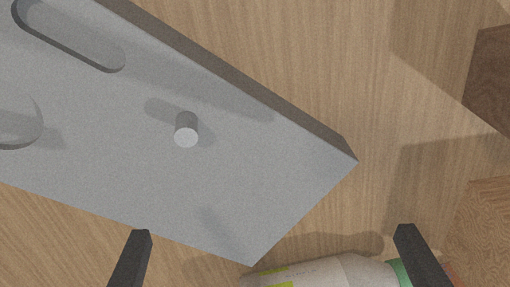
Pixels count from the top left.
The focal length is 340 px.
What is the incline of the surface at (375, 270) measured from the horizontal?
approx. 87°
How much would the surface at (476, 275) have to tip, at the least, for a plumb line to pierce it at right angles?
approx. 90°
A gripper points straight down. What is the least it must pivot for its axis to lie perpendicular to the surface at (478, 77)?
approx. 90°
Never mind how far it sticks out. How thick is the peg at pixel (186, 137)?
approx. 1.0cm
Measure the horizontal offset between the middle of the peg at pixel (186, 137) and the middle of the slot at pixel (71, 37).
approx. 5.5cm
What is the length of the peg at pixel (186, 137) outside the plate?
approx. 1.5cm
